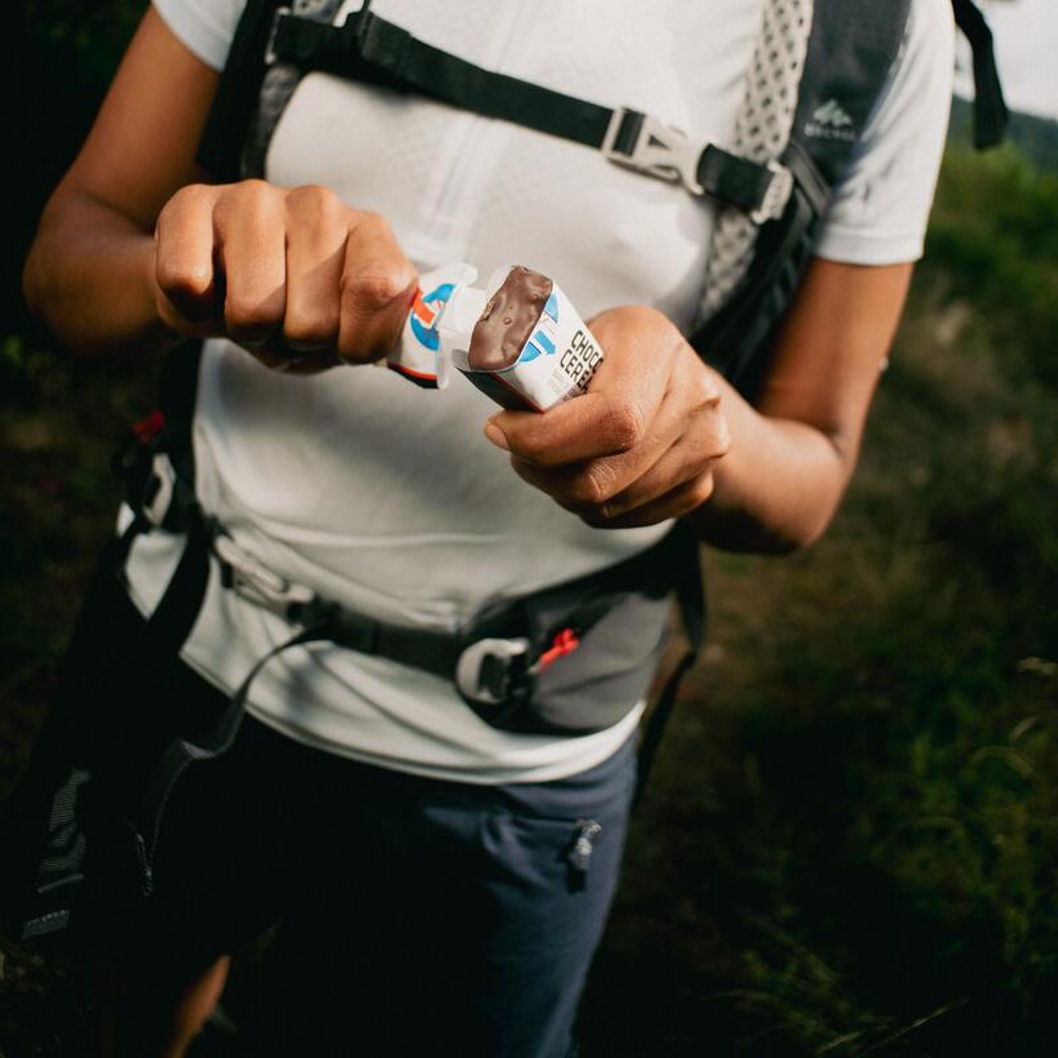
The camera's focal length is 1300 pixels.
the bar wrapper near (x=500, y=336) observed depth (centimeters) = 57.7
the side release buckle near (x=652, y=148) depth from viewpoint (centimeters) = 68.4
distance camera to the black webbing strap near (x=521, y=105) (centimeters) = 69.0
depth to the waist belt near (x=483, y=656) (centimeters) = 74.3
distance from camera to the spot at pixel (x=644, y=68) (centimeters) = 69.6
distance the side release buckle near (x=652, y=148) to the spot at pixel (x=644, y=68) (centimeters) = 4.8
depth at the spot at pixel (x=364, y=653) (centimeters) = 76.8
